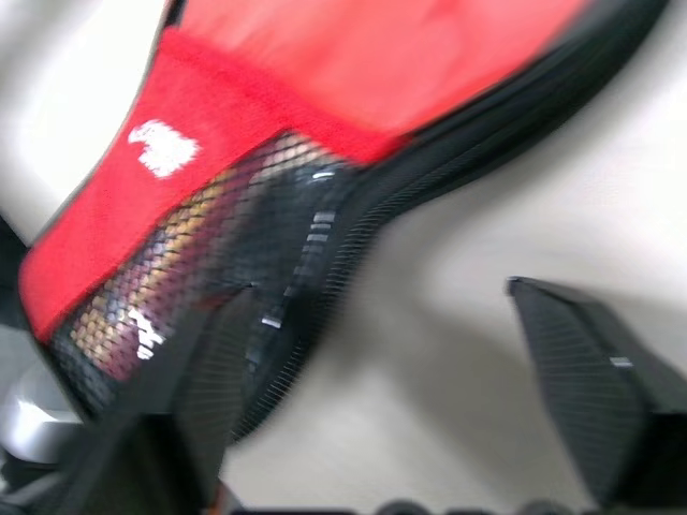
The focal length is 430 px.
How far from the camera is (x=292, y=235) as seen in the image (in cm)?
12.5

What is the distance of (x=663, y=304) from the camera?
0.337 feet

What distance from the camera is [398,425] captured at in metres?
0.125

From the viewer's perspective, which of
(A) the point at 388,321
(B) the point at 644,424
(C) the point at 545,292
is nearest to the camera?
(B) the point at 644,424

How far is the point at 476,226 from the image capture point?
125mm

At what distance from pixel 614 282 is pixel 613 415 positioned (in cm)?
5.1

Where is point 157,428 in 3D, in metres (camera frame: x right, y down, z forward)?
(-0.026, 0.025, 0.062)

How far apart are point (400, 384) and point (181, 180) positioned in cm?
9.8

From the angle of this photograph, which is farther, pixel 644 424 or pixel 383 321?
pixel 383 321

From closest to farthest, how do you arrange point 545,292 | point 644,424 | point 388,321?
point 644,424 < point 545,292 < point 388,321

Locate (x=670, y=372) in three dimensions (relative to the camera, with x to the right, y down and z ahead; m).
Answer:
(0.053, 0.018, 0.065)

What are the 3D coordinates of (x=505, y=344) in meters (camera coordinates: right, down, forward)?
(0.047, 0.024, 0.115)

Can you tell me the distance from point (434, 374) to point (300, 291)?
47 millimetres

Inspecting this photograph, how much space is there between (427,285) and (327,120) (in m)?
0.059

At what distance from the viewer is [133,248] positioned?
145 millimetres

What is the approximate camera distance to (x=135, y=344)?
0.456 feet

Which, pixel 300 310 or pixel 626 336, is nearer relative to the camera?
pixel 626 336

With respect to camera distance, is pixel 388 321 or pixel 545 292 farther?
pixel 388 321

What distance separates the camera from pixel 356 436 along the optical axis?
0.422ft

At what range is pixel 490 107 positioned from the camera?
113 mm

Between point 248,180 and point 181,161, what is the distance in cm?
2.8

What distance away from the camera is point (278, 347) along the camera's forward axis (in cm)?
12.3

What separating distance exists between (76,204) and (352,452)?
137mm
